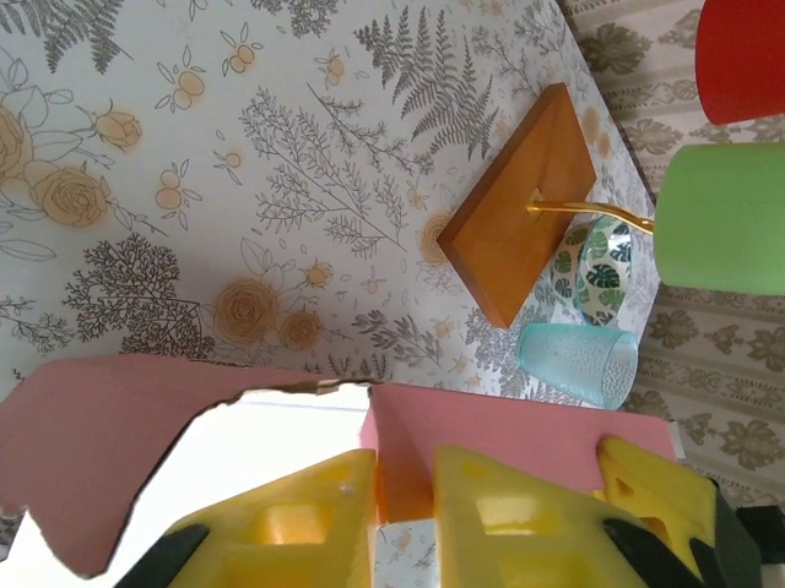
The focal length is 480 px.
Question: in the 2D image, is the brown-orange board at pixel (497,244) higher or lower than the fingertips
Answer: higher

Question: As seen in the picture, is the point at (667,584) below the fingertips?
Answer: yes

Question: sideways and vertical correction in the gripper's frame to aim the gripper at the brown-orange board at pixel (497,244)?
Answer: right 8.5 cm, down 7.2 cm

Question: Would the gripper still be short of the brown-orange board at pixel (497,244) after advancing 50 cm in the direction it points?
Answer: no

